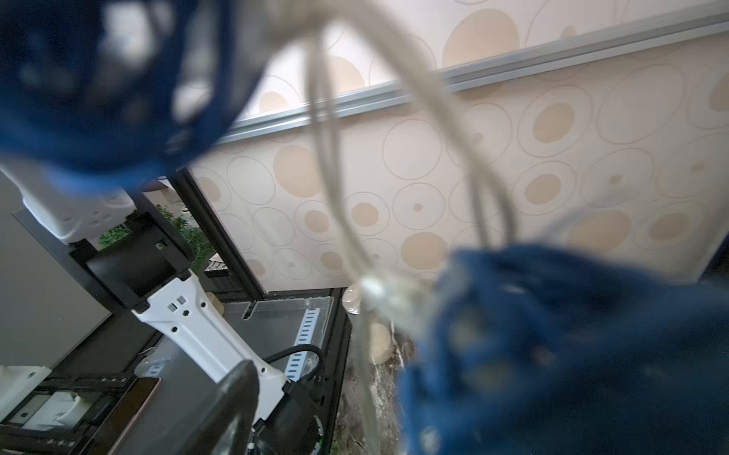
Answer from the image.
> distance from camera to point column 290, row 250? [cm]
62.9
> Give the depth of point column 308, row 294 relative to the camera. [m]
0.688
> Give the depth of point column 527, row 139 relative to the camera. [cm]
42.0
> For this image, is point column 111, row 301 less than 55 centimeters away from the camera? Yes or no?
Yes.
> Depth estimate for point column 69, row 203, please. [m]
0.223
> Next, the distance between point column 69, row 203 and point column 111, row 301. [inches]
3.7
